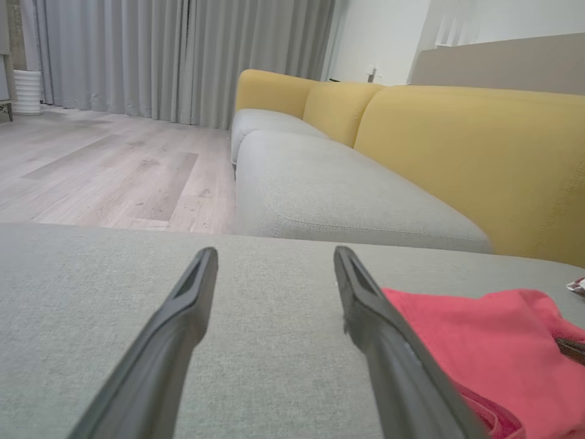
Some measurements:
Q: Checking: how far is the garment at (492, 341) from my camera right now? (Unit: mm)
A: It's roughly 230 mm from the lens.
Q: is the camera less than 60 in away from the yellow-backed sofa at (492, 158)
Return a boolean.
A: true
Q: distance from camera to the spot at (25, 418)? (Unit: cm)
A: About 13.9 cm.
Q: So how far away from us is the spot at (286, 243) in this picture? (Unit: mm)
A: Depth: 412 mm.
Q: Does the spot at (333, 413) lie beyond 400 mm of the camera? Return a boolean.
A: false
